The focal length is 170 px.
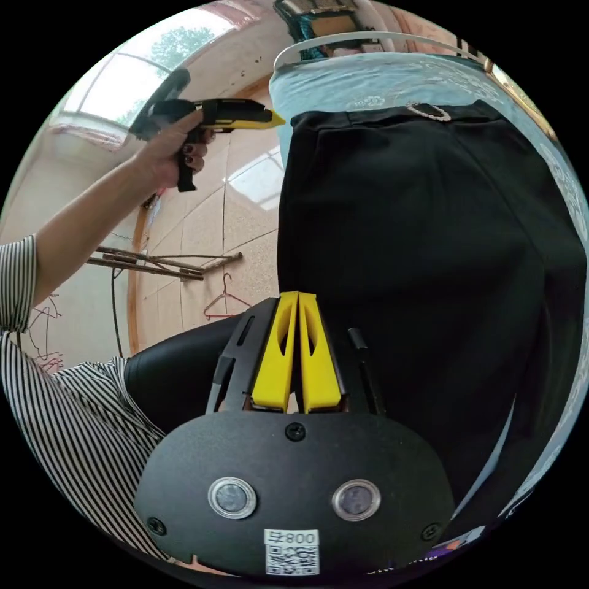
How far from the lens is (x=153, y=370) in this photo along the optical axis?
233 mm

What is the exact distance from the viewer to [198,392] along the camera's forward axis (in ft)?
0.780

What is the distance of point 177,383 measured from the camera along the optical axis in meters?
0.231
